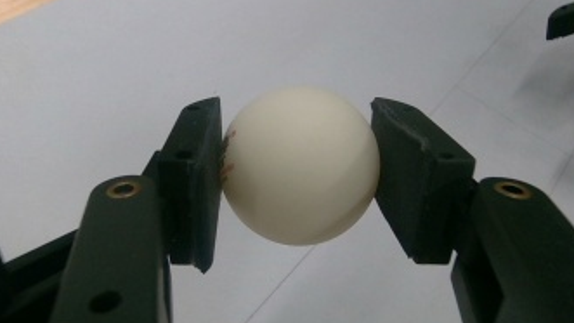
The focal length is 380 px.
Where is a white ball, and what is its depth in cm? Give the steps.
Position in the image: (281, 190)
Edges: (224, 165), (378, 165)
Apparent size = 378 - 224 = 154 px
Physical size: about 4.2 cm
Distance from the camera = focal length * physical size / apparent size = 380 * 4.2 / 154 = 10.4 cm
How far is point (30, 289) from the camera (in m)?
0.068
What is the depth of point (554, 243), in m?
0.062
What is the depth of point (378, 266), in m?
0.213
